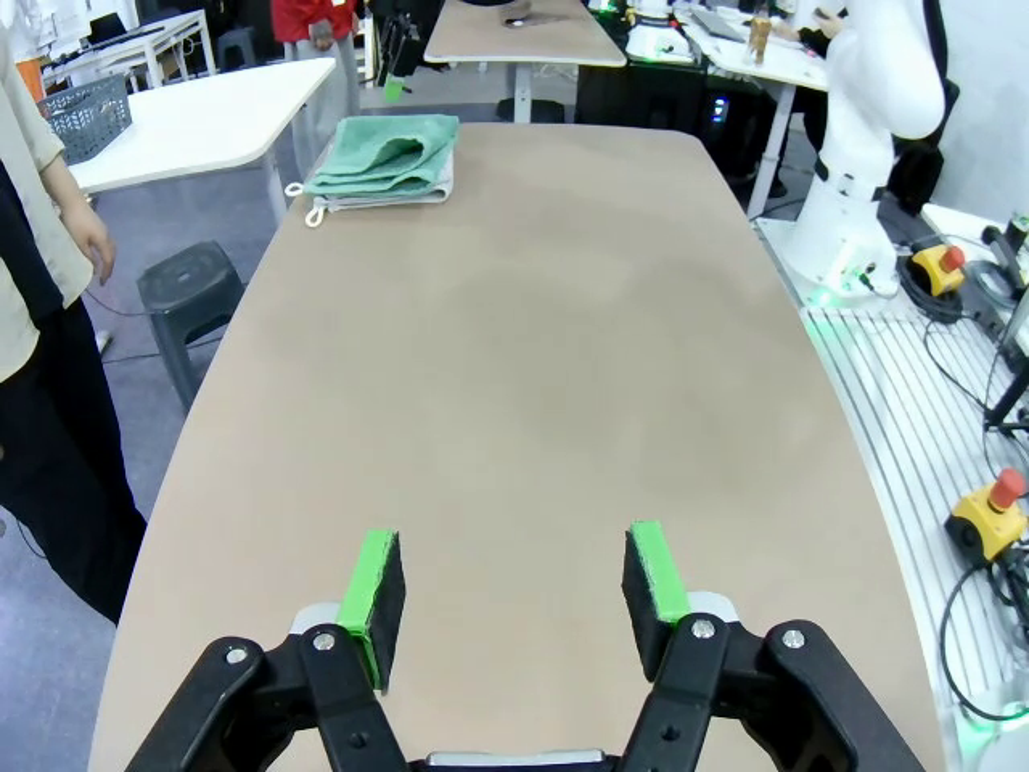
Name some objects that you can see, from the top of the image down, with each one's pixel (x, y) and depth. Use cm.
- white table: [463, 31], 172.3 cm
- white table: [164, 36], 259.8 cm
- gray plastic stool: [240, 39], 367.5 cm
- white table: [787, 66], 160.5 cm
- gray plastic basket: [89, 118], 87.5 cm
- white table: [225, 121], 96.9 cm
- black computer tower: [733, 123], 246.7 cm
- green folded cloth: [370, 156], 69.8 cm
- white folded cloth: [441, 190], 71.0 cm
- gray plastic stool: [195, 291], 133.6 cm

